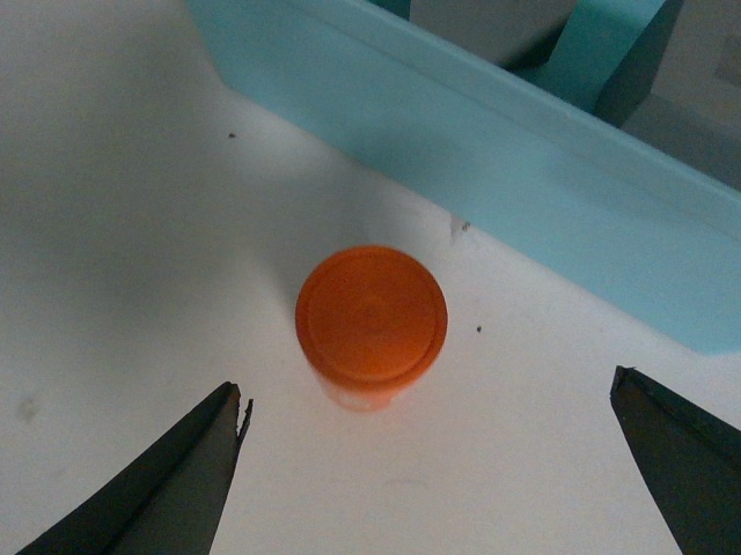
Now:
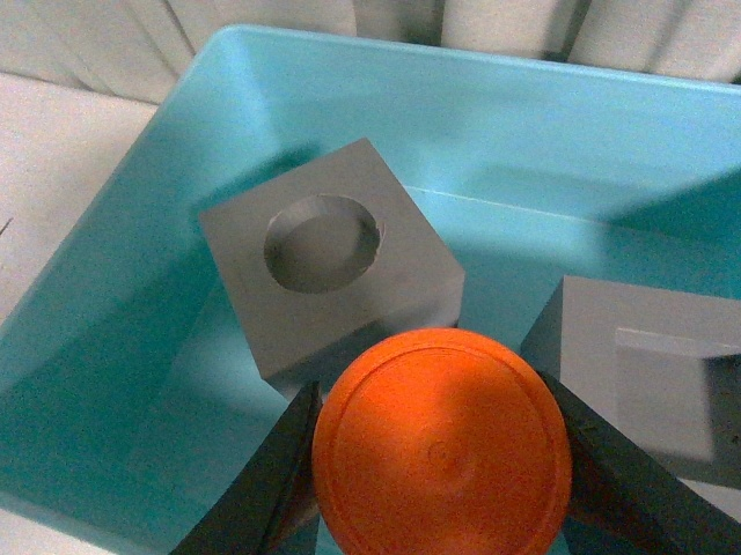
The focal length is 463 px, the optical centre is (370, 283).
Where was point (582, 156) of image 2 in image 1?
out of view
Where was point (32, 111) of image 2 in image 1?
out of view
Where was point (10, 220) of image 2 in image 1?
out of view
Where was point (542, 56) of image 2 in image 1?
out of view
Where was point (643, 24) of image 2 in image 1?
out of view
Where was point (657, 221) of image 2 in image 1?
out of view
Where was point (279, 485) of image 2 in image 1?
on the gripper
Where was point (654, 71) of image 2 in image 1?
out of view
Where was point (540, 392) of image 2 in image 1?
on the gripper
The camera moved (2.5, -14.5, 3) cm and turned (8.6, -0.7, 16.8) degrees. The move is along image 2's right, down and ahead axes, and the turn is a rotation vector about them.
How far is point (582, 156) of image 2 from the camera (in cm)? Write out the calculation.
In image 1: out of view, so can't triangulate
Estimated depth ≈ 23.8 cm
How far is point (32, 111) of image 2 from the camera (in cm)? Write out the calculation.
In image 1: out of view, so can't triangulate
Estimated depth ≈ 38.3 cm
